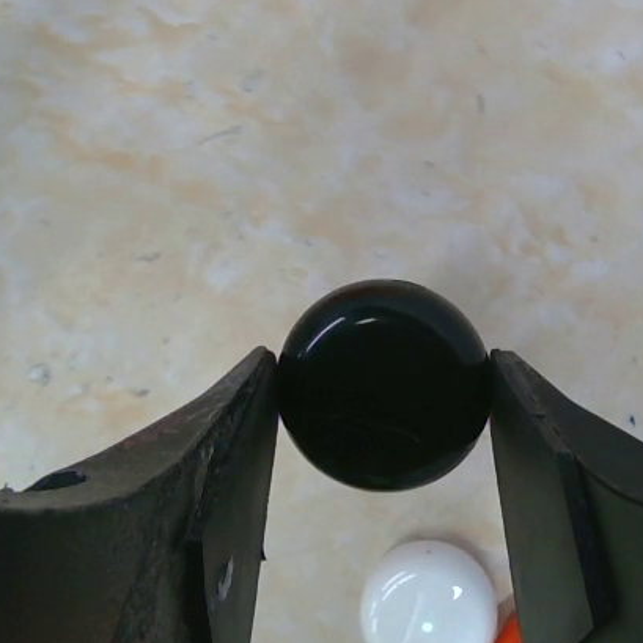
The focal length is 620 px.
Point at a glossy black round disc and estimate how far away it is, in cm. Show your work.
Pixel: (381, 385)
Edge pixels: (279, 385), (491, 385)
Span in the image = 491 − 279 = 212 px
Physical span ≈ 4.6 cm
Distance = focal length × physical span ÷ span in the image = 620 × 4.6 ÷ 212 = 13.5 cm
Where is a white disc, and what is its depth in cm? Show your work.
Pixel: (433, 606)
Edge pixels: (363, 595), (494, 595)
Span in the image = 494 − 363 = 131 px
Physical span ≈ 4.7 cm
Distance = focal length × physical span ÷ span in the image = 620 × 4.7 ÷ 131 = 22.2 cm
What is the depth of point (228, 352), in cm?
24.2
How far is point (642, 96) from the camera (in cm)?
23.3
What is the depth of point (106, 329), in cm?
24.5
